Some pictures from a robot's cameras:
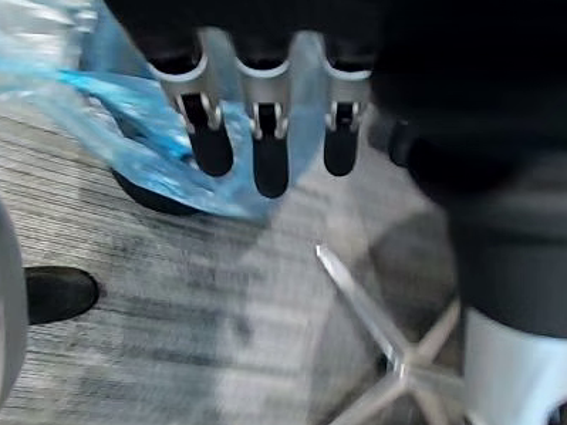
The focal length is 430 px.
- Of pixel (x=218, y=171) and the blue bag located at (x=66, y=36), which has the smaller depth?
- Pixel (x=218, y=171)
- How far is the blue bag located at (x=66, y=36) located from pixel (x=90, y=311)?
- 323 mm
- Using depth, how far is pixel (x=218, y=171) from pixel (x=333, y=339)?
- 510 mm
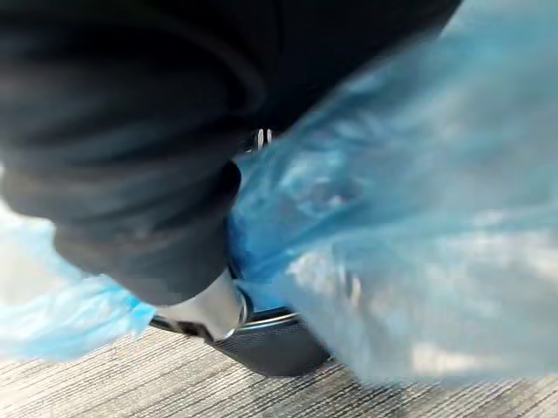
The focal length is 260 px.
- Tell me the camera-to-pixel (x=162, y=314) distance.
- 101 mm
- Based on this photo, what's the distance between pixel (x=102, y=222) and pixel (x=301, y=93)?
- 60 mm
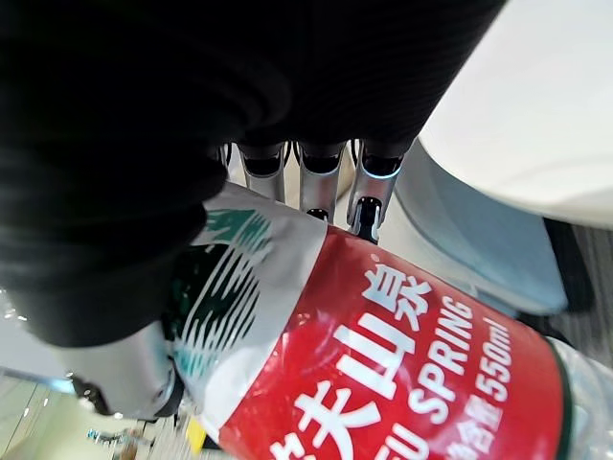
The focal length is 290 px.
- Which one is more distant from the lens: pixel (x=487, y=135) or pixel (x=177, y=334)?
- Pixel (x=487, y=135)
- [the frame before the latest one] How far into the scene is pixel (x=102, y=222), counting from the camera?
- 63 mm
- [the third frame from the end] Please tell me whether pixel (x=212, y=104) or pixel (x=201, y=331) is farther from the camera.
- Pixel (x=201, y=331)
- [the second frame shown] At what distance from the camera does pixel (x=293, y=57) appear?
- 69 mm
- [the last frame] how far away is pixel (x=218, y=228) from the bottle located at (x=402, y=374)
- 62 mm
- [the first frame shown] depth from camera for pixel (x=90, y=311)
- 523 mm
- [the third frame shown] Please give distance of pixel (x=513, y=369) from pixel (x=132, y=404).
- 98 mm
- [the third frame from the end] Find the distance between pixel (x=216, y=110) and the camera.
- 154 mm
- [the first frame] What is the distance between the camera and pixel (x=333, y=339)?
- 628 mm
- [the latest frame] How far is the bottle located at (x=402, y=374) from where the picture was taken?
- 70 mm
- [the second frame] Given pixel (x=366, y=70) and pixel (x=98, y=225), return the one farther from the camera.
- Pixel (x=366, y=70)
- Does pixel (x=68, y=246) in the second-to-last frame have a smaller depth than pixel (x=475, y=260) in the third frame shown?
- Yes
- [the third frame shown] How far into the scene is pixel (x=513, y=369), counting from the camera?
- 74 mm
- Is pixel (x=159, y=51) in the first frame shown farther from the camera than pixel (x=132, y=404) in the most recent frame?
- Yes
